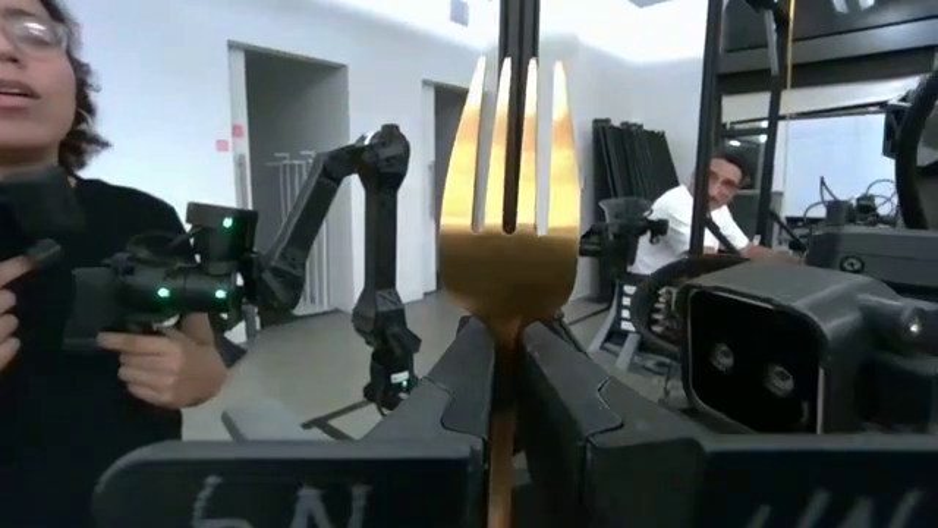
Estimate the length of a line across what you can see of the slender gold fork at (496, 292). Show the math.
Physical span ≈ 2.4 cm
Edge pixels: (446, 290), (568, 297)
Apparent span = √((568 − 446)² + (297 − 290)²) = 122 px
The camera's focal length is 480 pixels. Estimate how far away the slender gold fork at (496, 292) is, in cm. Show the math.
Distance = focal length × physical span ÷ apparent span = 480 × 2.4 ÷ 122 = 9.4 cm
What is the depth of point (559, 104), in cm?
10.1
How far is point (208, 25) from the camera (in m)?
2.957
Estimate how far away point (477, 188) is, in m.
0.094
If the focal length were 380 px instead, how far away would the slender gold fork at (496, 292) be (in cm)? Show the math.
Distance = focal length × physical span ÷ apparent span = 380 × 2.4 ÷ 122 = 7.5 cm
